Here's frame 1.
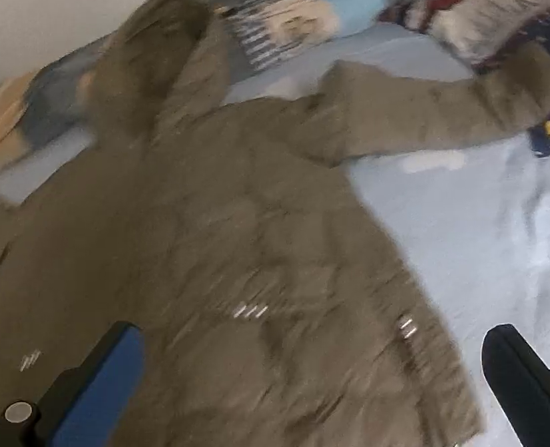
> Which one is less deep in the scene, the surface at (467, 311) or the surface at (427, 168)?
surface at (467, 311)
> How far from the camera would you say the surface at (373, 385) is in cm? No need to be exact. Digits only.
28
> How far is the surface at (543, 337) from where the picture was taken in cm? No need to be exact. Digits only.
29
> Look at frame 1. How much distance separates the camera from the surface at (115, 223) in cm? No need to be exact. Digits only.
50
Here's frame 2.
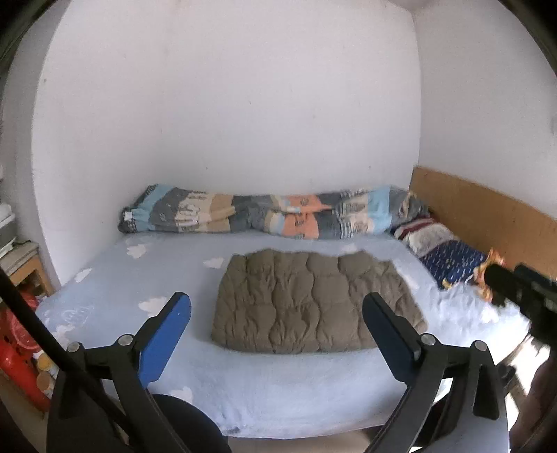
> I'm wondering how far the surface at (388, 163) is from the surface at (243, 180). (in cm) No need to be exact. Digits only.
113
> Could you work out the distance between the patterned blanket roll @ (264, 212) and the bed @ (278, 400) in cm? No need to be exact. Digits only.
85
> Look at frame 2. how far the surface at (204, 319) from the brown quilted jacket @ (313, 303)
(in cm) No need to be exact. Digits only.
30
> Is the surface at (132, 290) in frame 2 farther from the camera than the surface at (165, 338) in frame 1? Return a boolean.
True
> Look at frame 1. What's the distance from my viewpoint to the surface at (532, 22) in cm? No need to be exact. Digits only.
55
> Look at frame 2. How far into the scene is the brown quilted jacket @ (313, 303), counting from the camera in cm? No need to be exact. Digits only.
47
